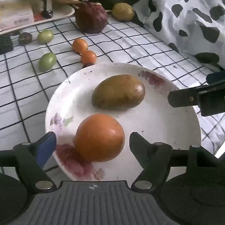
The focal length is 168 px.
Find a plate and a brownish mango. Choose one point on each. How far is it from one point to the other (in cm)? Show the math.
Plate: at (173, 127), depth ~ 21.8 cm
Brownish mango: at (118, 91), depth ~ 21.5 cm
Difference across the image ~ 9.7 cm
Depth difference = 21.8 - 21.5 = 0.3 cm
Straight-line distance = sqrt(difference across the image**2 + depth difference**2) = sqrt(9.7**2 + 0.3**2) = 9.7 cm
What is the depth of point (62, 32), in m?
0.377
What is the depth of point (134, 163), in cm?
18.5
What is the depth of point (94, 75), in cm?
25.2
